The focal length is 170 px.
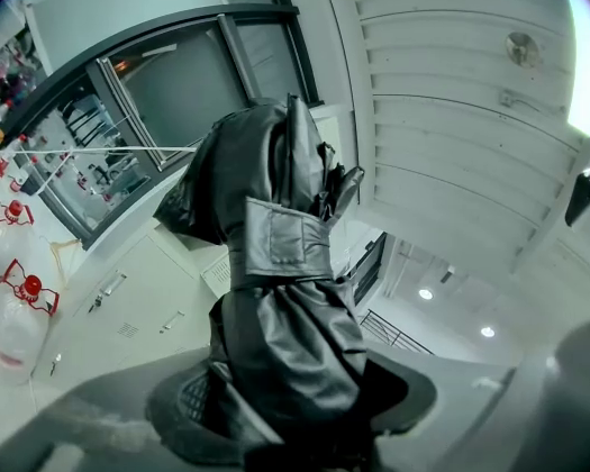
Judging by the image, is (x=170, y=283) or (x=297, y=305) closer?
(x=297, y=305)

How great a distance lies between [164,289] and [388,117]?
2031 millimetres

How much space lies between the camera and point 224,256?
615 millimetres

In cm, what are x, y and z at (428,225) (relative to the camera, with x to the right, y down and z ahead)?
(139.6, -13.6, 153.1)

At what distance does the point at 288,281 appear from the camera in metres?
0.08

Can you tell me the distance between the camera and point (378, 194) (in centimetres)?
188.3

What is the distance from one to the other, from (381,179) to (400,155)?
346 millimetres

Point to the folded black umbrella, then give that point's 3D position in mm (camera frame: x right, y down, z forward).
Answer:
(282, 255), at (-6, 9, 77)

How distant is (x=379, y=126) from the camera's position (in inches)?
56.50

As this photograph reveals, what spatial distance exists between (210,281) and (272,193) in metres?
0.58

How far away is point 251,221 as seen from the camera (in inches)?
2.93

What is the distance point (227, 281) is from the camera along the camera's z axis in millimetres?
554

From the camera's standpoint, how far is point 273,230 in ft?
0.25

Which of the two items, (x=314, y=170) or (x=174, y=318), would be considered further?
(x=174, y=318)

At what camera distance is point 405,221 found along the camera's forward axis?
1694mm

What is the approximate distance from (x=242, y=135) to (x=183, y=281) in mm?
631

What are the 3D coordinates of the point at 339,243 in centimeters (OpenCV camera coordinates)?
(33.8, 5.3, 125.4)

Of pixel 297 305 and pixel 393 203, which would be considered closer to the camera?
pixel 297 305
